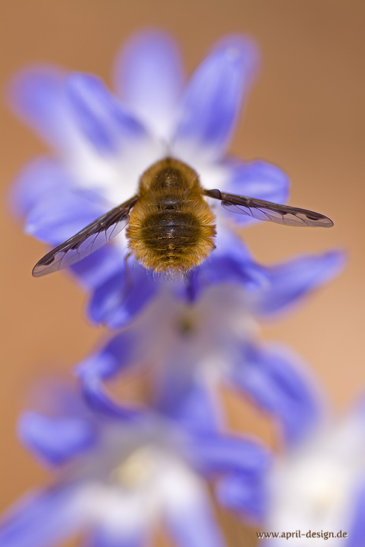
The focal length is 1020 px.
pixel column 184, row 328 depth (from camera) = 0.10 m.
depth to the blue flower at column 131, row 148 = 0.09 m.
d(the bee fly at column 168, row 223, the blue flower at column 131, row 148) = 0.02 m.
